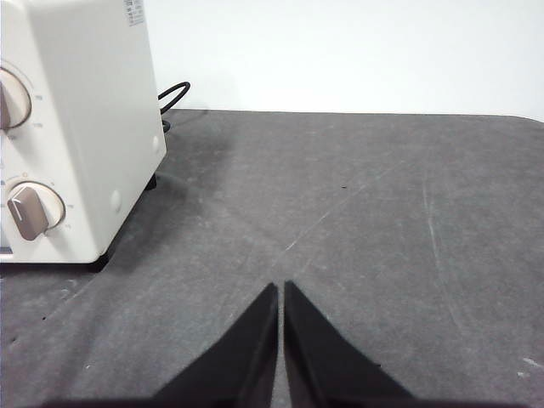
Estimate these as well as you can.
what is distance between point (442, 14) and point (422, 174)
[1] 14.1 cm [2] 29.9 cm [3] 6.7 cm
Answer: 2
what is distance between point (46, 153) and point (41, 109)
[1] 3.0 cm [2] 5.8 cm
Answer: 1
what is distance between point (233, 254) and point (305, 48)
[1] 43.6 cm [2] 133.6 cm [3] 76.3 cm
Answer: 1
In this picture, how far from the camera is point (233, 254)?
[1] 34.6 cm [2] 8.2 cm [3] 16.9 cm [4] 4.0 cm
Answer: 1
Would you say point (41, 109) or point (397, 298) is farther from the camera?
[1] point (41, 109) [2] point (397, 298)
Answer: 2
